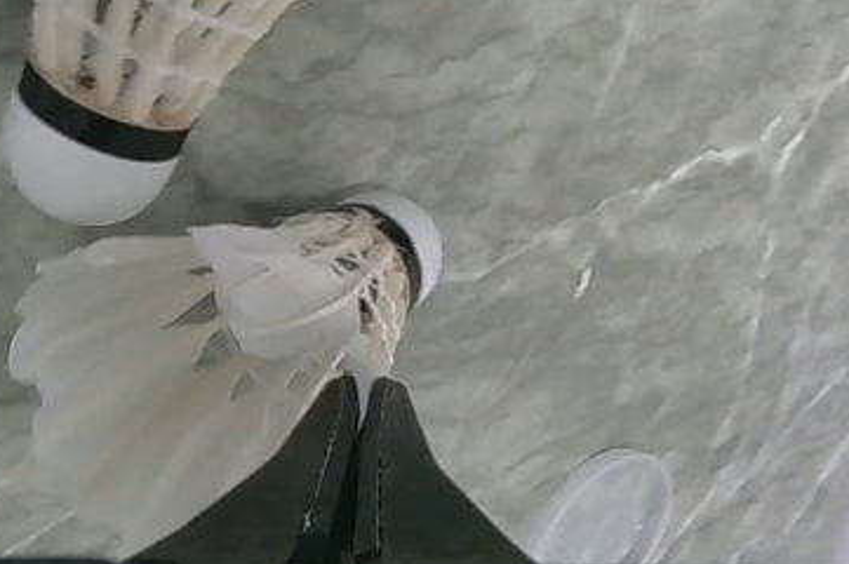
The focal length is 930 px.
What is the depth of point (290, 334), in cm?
14.6
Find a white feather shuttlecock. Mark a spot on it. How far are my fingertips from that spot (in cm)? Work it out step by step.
Where the fingertips would meet: pixel (363, 403), depth ≈ 14.9 cm
White feather shuttlecock: pixel (177, 353), depth ≈ 15.0 cm
Ahead = object depth − fingertip depth = 15.0 − 14.9 = 0.1 cm
Right of the fingertips ≈ -3.0 cm
Down from the fingertips ≈ -0.8 cm
Distance = √(ahead² + right² + down²) = √(0.1² + (-3.0)² + (-0.8)²) = 3.1 cm
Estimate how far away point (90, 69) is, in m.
0.130
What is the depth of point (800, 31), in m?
0.274
